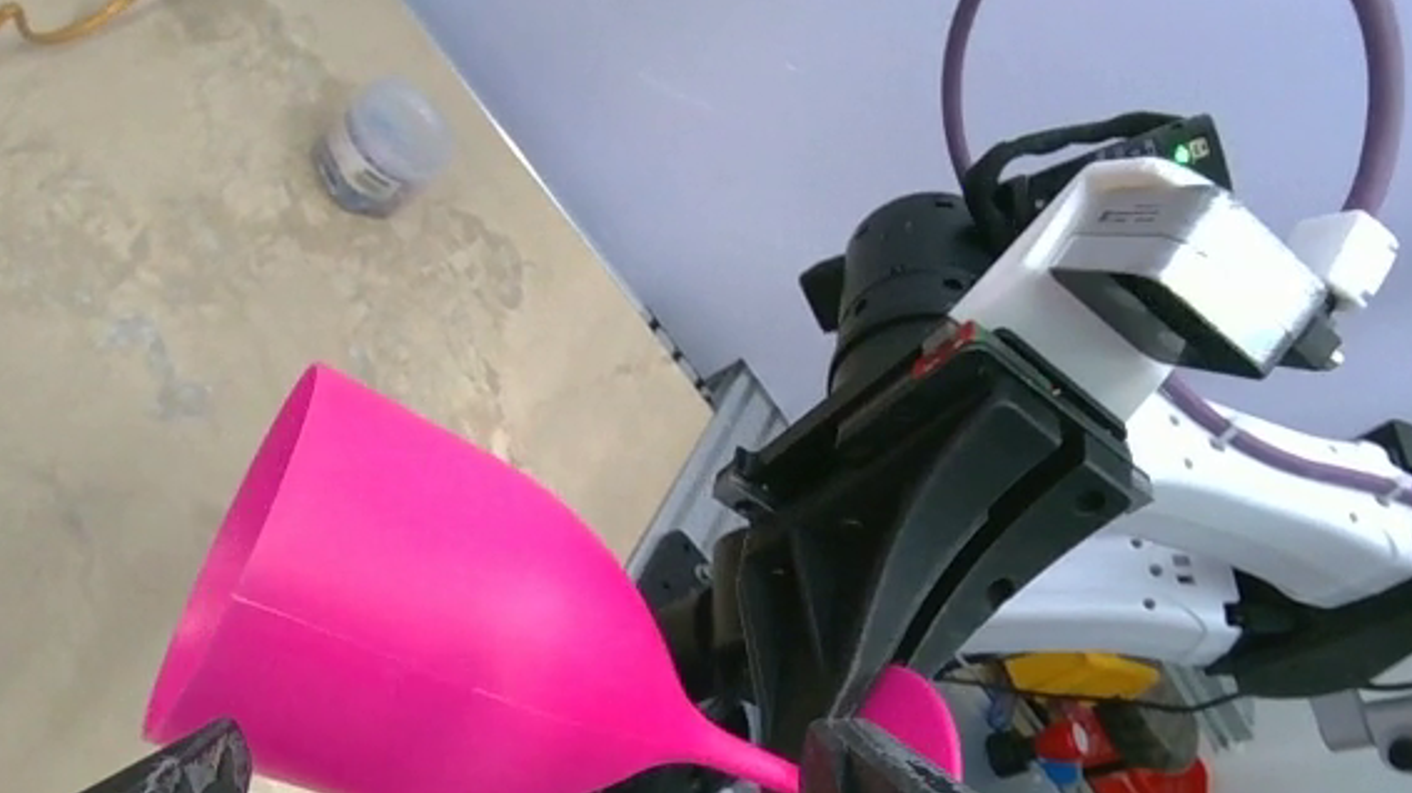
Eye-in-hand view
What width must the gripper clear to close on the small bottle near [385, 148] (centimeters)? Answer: 7.6
